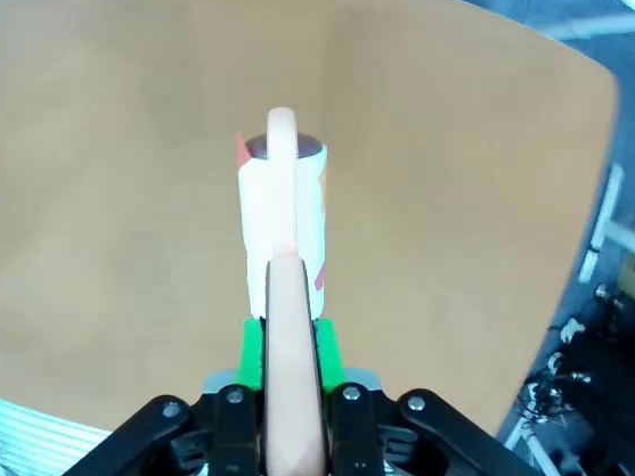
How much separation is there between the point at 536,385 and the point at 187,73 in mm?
1771

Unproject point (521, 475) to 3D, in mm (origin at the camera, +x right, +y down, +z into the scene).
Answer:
(50, 56, 79)

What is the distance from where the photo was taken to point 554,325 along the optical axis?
4.903 ft

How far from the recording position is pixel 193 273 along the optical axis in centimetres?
41.9

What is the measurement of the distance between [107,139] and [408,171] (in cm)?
30.6

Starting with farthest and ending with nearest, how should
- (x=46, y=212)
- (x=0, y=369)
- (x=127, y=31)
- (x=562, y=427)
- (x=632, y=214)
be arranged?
(x=562, y=427), (x=632, y=214), (x=0, y=369), (x=46, y=212), (x=127, y=31)

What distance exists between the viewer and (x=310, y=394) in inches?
4.46

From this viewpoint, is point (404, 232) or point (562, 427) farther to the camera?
point (562, 427)

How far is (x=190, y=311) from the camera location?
0.432 metres

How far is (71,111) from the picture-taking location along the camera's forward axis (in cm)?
35.6

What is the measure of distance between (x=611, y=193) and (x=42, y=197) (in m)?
1.754

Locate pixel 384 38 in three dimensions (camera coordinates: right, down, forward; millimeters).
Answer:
(66, -194, 365)

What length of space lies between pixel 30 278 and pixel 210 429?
435 millimetres

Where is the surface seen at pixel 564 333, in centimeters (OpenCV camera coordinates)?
(104.7, 39.2, 149.3)

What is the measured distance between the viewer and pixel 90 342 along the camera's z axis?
1.424ft

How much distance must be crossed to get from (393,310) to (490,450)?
0.368 m

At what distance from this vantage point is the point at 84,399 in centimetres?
45.9

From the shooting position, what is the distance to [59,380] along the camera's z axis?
448 mm

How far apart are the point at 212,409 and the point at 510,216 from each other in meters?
0.417

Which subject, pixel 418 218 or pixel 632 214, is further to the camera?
pixel 632 214

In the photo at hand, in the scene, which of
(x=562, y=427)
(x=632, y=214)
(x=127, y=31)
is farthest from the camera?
(x=562, y=427)

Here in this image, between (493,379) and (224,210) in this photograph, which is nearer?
(224,210)

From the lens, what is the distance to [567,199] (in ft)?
1.425
